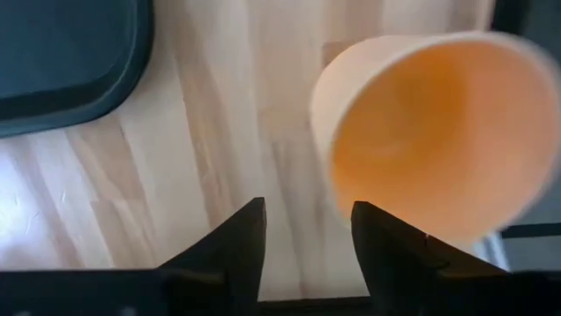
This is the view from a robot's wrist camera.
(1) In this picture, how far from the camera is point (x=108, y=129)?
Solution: 19.8 centimeters
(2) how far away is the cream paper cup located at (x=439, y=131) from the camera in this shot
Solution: 19.7 centimeters
